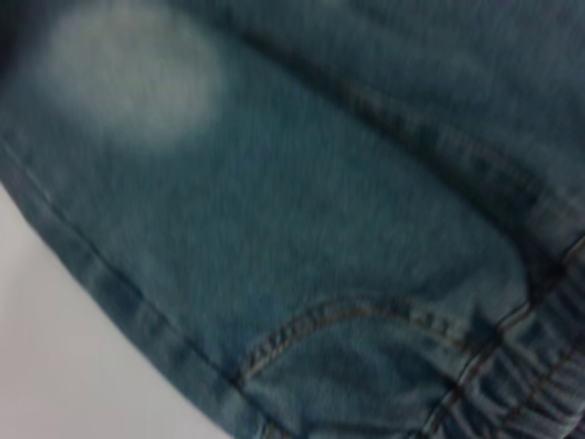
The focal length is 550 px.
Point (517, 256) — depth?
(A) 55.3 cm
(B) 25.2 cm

B

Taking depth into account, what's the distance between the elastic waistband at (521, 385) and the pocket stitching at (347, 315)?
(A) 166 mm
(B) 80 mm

B

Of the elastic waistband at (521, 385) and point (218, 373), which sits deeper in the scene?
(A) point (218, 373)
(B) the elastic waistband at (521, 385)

A

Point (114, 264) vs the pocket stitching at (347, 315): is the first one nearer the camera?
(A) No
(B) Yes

A

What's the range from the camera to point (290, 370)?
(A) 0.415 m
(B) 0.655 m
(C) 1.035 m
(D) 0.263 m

D

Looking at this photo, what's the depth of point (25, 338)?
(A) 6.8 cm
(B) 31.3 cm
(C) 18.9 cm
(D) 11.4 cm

B

